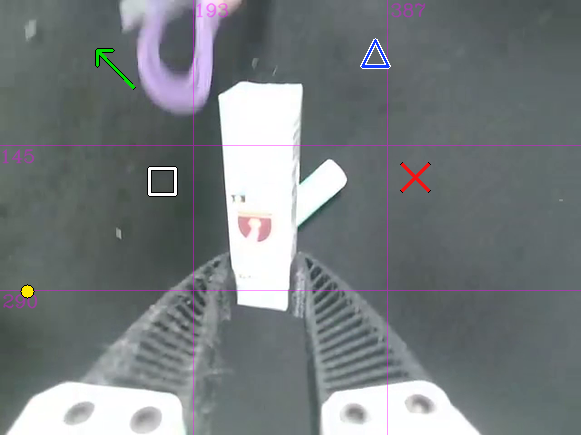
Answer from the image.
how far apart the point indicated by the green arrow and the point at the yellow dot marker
6.4 inches.
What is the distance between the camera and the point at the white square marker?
10.9 inches.
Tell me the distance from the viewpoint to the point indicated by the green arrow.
10.8 inches.
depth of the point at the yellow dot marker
10.5 inches.
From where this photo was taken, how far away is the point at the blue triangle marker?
11.6 inches.
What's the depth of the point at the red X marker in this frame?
11.7 inches.
